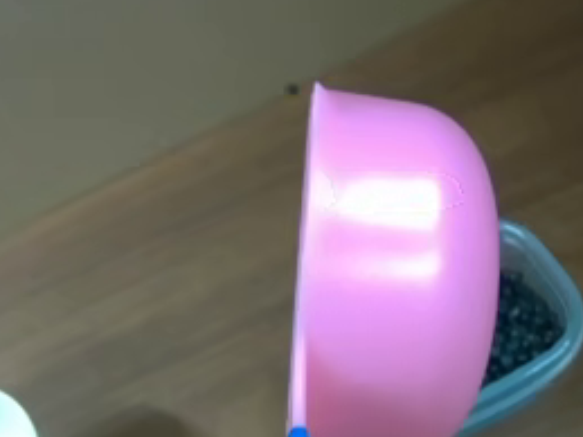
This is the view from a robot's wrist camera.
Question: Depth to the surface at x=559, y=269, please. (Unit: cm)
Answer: 42.2

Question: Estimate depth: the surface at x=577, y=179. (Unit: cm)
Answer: 54.9

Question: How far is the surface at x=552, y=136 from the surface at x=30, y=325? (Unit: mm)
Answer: 467

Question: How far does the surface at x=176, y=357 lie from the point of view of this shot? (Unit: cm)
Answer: 56.4

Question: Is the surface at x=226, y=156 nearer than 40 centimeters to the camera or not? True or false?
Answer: False

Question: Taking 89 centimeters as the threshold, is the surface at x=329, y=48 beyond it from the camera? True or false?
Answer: False

